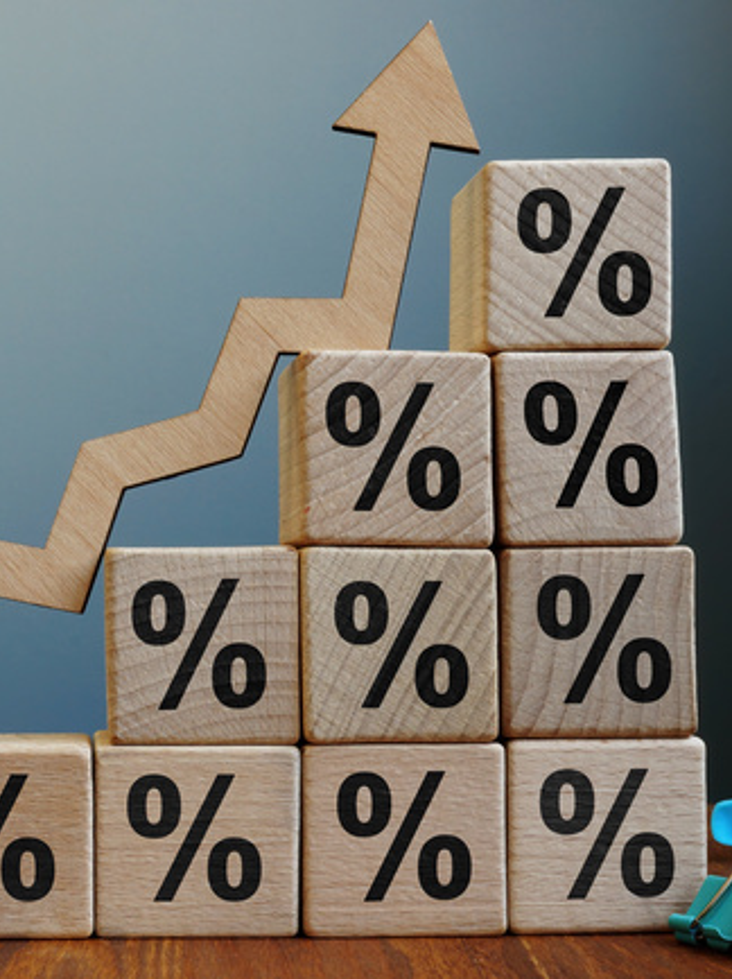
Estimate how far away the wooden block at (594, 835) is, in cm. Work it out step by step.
Edge pixels: (506, 835), (708, 835)
Real size ≈ 4.7 cm
Size in the image = 708 − 506 = 202 px
Focal length ≈ 1830 px
Depth = focal length × real size ÷ size in the image = 1830 × 4.7 ÷ 202 = 42.6 cm
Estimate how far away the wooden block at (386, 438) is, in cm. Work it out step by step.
Edge pixels: (278, 449), (493, 449)
Real size ≈ 5.1 cm
Size in the image = 493 − 278 = 215 px
Depth = focal length × real size ÷ size in the image = 1830 × 5.1 ÷ 215 = 43.4 cm
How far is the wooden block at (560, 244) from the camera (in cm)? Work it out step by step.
Edge pixels: (449, 257), (672, 257)
Real size ≈ 5.3 cm
Size in the image = 672 − 449 = 223 px
Depth = focal length × real size ÷ size in the image = 1830 × 5.3 ÷ 223 = 43.5 cm
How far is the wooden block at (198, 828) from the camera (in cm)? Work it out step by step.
Edge pixels: (95, 840), (300, 840)
Real size ≈ 4.8 cm
Size in the image = 300 − 95 = 205 px
Depth = focal length × real size ÷ size in the image = 1830 × 4.8 ÷ 205 = 42.8 cm
